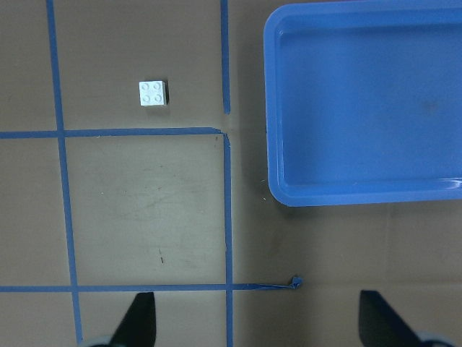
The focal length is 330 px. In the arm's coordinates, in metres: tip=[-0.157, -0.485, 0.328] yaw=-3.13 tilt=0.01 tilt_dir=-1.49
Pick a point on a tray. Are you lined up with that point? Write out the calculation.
Tray: pixel (363, 75)
Going straight down, the gripper lands at: (243, 189)
Error right in the picture ≈ 0.171 m
Error up in the picture ≈ 0.159 m
Picture right, in the arm's axes = (cos(yaw), sin(yaw)) = (cos(-3.13), sin(-3.13)) = (-1.000, -0.012)
Picture up, in the arm's axes = (-sin(yaw), cos(yaw)) = (0.012, -1.000)
Move = error right · picture right + error up · picture up = 0.171 · (-1.000, -0.012) + 0.159 · (0.012, -1.000) = (-0.169, -0.161) m
Target = tip + move = (-0.157, -0.485) + (-0.169, -0.161) = (-0.326, -0.646) m
Distance to move = √((-0.169)² + (-0.161)²) = 0.233 m
Lined up (within 0.02 m)? 0.233 ≥ 0.02, so no
